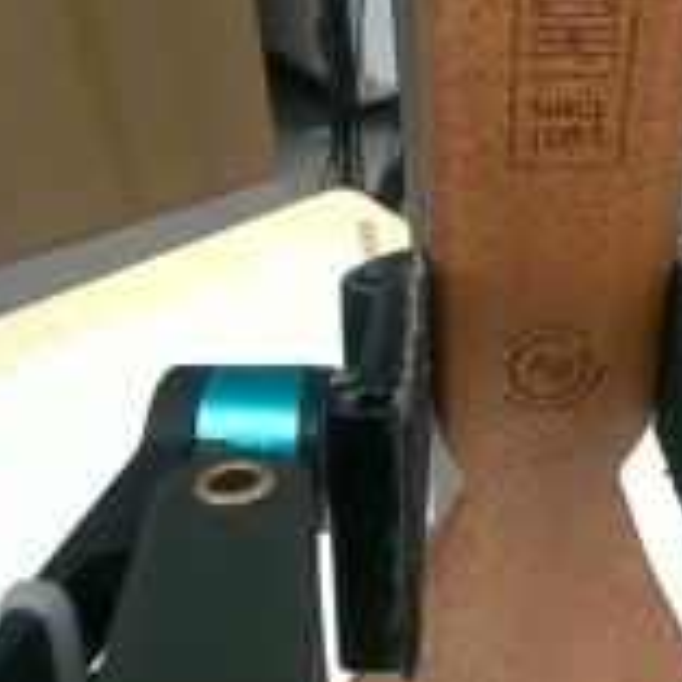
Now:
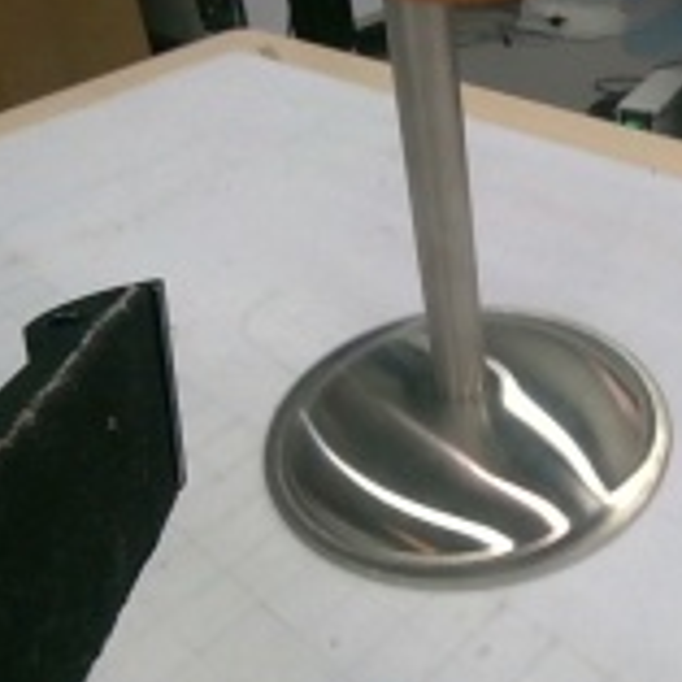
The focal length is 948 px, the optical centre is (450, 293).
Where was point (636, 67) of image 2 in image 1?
out of view
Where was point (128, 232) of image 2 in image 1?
hidden
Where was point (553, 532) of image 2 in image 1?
out of view
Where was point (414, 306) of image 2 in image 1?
out of view
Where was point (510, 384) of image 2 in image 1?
out of view
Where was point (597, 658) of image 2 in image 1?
out of view
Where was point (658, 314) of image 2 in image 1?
out of view
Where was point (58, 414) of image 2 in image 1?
on the gripper
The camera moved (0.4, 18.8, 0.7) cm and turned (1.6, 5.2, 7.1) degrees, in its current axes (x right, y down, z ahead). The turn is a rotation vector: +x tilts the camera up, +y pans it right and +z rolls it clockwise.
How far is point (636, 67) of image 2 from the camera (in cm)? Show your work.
Match in image 1: out of view, so can't triangulate
Depth ~ 241.5 cm
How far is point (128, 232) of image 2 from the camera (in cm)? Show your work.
Match in image 1: hidden, so can't triangulate
Depth ~ 50.8 cm
